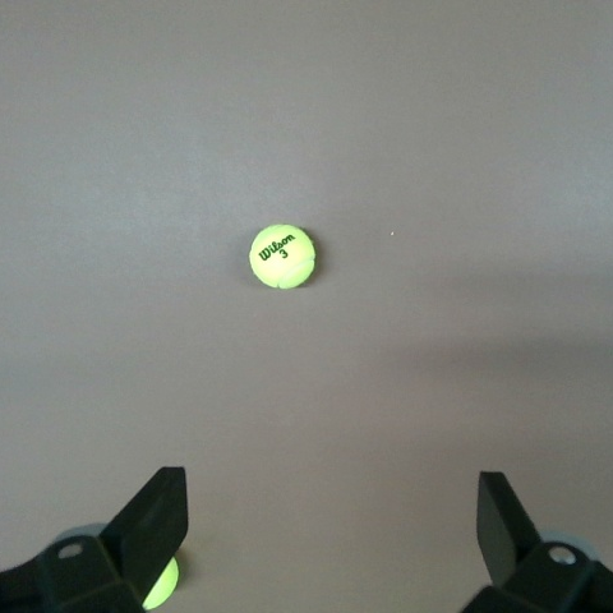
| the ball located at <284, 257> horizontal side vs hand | Left |
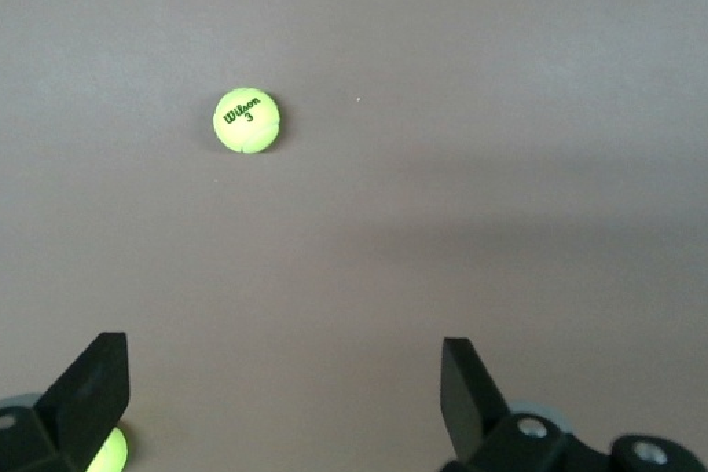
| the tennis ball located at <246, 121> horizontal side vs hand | Left |
